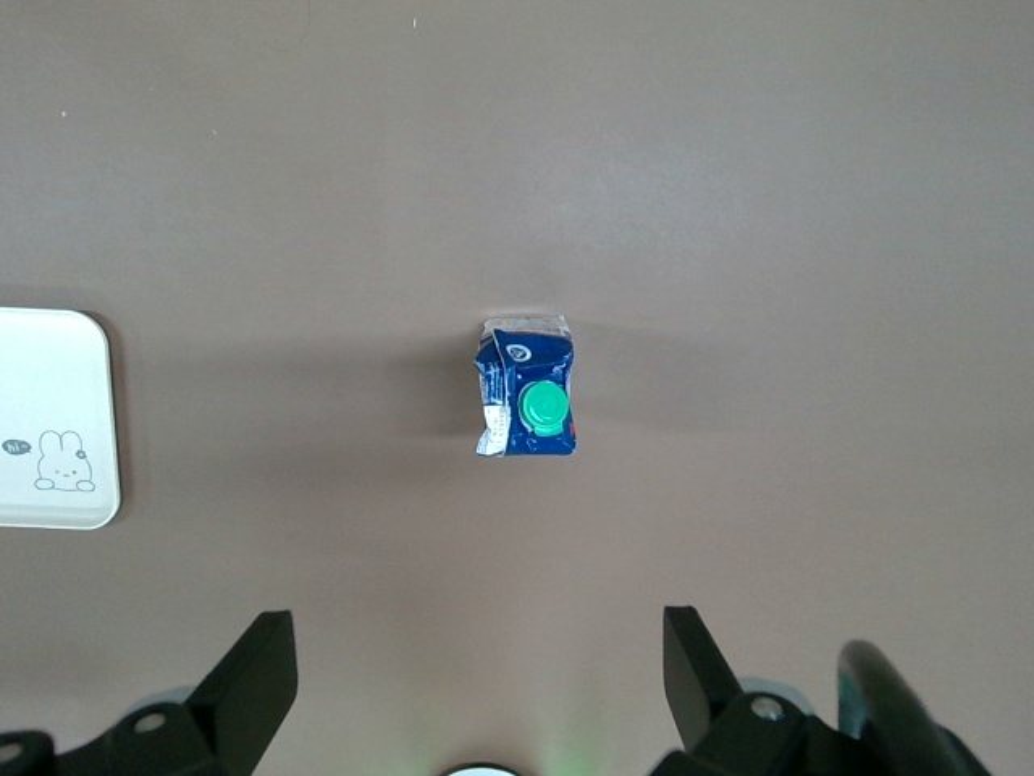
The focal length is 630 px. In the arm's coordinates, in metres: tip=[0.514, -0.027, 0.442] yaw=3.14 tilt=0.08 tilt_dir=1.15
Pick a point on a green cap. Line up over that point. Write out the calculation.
Green cap: pixel (543, 400)
Spot straight below the gripper: (511, 414)
Gap right in the image ~ 0.021 m
Gap up in the image ~ 0.010 m
Image right, in the arm's axes = (cos(yaw), sin(yaw)) = (cos(3.14), sin(3.14)) = (-1.000, 0.002)
Image up, in the arm's axes = (-sin(yaw), cos(yaw)) = (-0.002, -1.000)
Move = gap right * image right + gap up * image up = 0.021 * (-1.000, 0.002) + 0.010 * (-0.002, -1.000) = (-0.021, -0.010) m
Goal = tip + move = (0.514, -0.027) + (-0.021, -0.010) = (0.493, -0.037) m
Distance to move = sqrt((-0.021)**2 + (-0.010)**2) = 0.023 m
Lined up before moving (within 0.02 m)? 0.023 >= 0.02, so no
